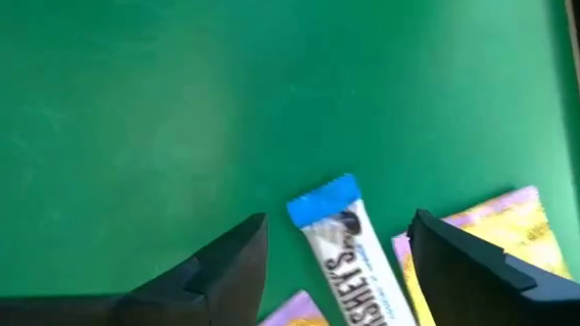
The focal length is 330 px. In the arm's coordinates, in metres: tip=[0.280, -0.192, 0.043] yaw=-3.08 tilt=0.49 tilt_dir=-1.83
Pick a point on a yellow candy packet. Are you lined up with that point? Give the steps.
Yellow candy packet: pixel (505, 221)
Where the gripper would land: (318, 218)
Error right in the image ≈ 0.096 m
Error up in the image ≈ -0.001 m
Image right, in the arm's axes = (cos(yaw), sin(yaw)) = (cos(-3.08), sin(-3.08)) = (-0.998, -0.062)
Image up, in the arm's axes = (-sin(yaw), cos(yaw)) = (0.062, -0.998)
Move = error right * image right + error up * image up = 0.096 * (-0.998, -0.062) + (-0.001) * (0.062, -0.998) = (-0.096, -0.005) m
New position = tip + move = (0.280, -0.192) + (-0.096, -0.005) = (0.184, -0.197) m
Distance to move = sqrt((-0.096)^2 + (-0.005)^2) = 0.096 m
Lined up (within 0.02 m)? 0.096 >= 0.02, so no
